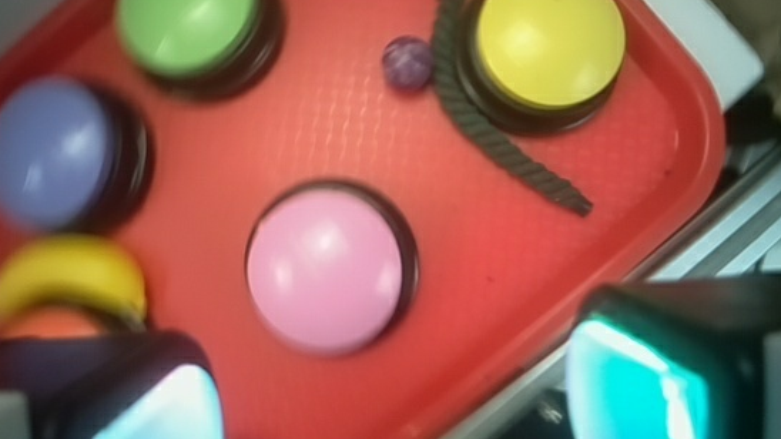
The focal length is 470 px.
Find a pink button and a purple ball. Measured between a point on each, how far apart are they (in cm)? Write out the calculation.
Pink button: at (324, 267), depth ≈ 21.5 cm
Purple ball: at (408, 63), depth ≈ 23.5 cm
Gap across the image ≈ 10.6 cm
Depth gap = 23.5 − 21.5 = 2.0 cm
Total distance = √(gap across the image² + depth gap²) = √(10.6² + 2.0²) = 10.8 cm
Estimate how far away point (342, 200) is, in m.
0.218
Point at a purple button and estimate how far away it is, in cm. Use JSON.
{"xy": [50, 150], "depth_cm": 22.1}
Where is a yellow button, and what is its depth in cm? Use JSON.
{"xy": [547, 36], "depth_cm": 21.4}
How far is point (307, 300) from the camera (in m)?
0.215
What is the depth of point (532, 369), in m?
0.231
